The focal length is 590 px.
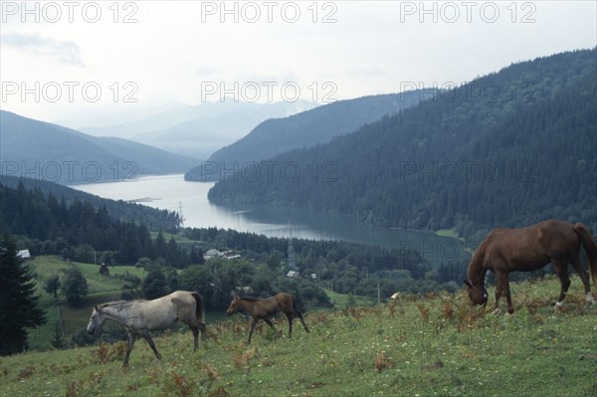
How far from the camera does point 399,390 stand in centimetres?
1063

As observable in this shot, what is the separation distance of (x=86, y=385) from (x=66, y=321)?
176 ft

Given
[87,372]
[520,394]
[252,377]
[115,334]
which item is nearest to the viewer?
[520,394]

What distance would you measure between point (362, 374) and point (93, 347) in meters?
18.5

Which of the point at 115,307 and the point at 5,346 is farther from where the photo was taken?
the point at 5,346

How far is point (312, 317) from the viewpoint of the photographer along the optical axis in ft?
73.8

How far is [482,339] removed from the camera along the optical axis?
12.8m

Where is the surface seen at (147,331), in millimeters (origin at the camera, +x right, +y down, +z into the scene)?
(-4741, 4193, 18484)

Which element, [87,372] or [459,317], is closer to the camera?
[459,317]

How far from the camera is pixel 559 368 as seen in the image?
34.8 feet

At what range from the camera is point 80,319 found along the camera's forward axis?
216 feet

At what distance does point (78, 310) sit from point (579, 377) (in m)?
66.3

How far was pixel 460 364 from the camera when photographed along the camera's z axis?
11.3 metres

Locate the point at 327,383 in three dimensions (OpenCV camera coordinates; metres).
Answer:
(0.60, 3.76, 11.95)

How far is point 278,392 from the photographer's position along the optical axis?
1173 cm

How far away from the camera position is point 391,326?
16.3 metres

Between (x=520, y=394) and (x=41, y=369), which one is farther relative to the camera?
(x=41, y=369)

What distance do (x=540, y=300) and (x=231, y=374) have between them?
8.31 meters

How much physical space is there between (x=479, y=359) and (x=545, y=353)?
129cm

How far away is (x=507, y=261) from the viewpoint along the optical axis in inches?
601

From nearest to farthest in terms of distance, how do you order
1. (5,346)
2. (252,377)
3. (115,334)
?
(252,377), (5,346), (115,334)

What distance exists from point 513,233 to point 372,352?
17.0 feet

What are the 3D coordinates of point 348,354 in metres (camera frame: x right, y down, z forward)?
(1.15, 3.58, 13.48)
